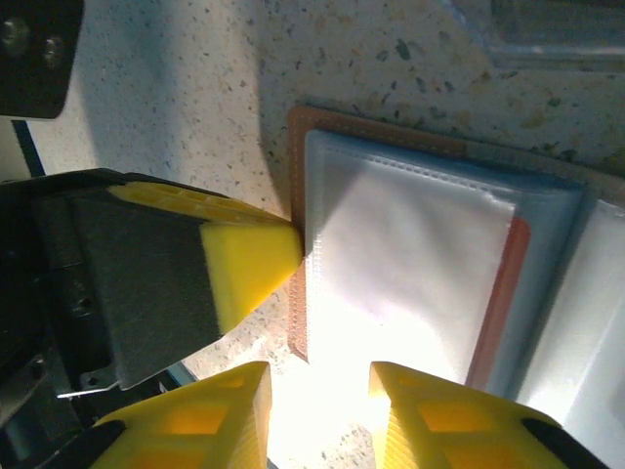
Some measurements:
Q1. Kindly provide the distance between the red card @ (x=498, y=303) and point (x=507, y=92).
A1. About 0.044 m.

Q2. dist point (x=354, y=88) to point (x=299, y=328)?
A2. roughly 0.098 m

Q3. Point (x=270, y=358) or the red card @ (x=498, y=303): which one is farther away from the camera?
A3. Point (x=270, y=358) sits farther back.

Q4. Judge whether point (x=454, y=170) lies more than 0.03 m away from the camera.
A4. Yes

